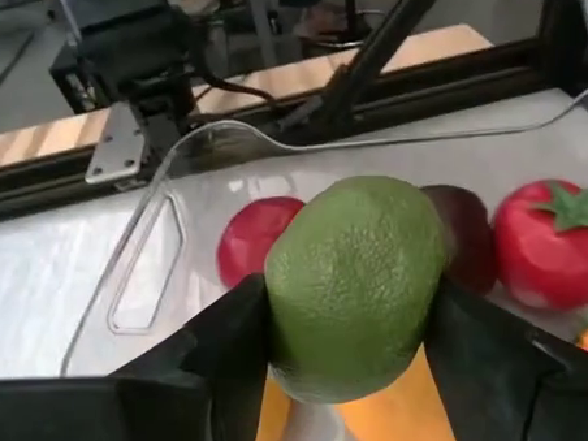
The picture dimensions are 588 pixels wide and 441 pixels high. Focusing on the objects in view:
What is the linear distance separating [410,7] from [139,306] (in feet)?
1.01

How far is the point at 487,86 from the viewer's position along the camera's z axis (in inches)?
15.53

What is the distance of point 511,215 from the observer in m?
0.21

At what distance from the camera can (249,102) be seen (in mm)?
454

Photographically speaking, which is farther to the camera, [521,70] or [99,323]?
[521,70]

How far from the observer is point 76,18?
0.31 metres

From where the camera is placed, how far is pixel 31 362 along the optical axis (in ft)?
0.92

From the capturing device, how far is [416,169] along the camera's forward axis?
0.34 metres

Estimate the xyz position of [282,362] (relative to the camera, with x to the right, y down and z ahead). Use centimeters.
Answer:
(-0.2, 3.1, 9.3)

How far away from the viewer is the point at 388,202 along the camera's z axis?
0.09 metres

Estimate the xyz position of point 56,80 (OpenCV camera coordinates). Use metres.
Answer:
(-0.986, -0.584, 1.767)

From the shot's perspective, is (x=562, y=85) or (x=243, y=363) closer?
(x=243, y=363)

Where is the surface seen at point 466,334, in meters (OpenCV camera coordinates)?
(0.032, 0.022, 0.078)

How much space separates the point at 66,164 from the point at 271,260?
401 millimetres

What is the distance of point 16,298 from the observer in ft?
1.07

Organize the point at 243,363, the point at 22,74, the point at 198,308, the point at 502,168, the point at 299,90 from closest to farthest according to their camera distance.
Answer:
the point at 243,363, the point at 198,308, the point at 502,168, the point at 299,90, the point at 22,74

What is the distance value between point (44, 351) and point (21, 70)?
360.5cm

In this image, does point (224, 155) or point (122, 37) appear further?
point (224, 155)

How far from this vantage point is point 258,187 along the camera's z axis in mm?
366

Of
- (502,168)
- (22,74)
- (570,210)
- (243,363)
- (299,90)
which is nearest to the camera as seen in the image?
(243,363)

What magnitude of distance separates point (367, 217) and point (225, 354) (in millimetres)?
43

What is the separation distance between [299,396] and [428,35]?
20.10 inches
